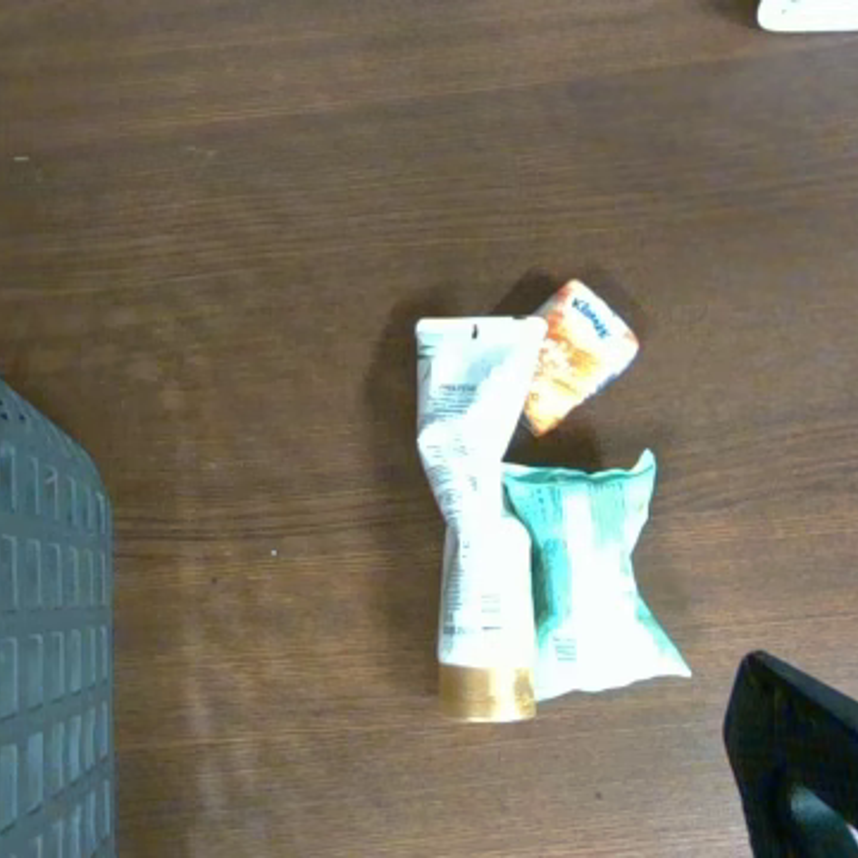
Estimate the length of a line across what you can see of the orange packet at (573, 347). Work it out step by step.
Actual size ≈ 6.5 cm
Endpoints: (529, 391), (610, 311)
Apparent size = √((610 - 529)² + (391 - 311)²) = 114 px
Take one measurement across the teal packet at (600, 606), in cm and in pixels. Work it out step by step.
Actual size ≈ 10.5 cm
Endpoints: (579, 473), (613, 687)
Apparent size = √((613 - 579)² + (687 - 473)²) = 217 px
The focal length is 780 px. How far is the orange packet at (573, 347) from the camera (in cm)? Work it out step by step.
Depth = focal length · actual size / apparent size = 780 · 6.5 / 114 = 44.5 cm
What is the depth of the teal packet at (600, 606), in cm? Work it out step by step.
Depth = focal length · actual size / apparent size = 780 · 10.5 / 217 = 37.7 cm
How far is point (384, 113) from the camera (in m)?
0.489
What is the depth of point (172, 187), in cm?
49.1
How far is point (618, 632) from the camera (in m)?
0.374
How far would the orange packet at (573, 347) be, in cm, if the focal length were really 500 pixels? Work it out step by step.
Depth = focal length · actual size / apparent size = 500 · 6.5 / 114 = 28.5 cm
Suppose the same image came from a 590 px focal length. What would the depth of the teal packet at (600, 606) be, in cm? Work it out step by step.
Depth = focal length · actual size / apparent size = 590 · 10.5 / 217 = 28.5 cm
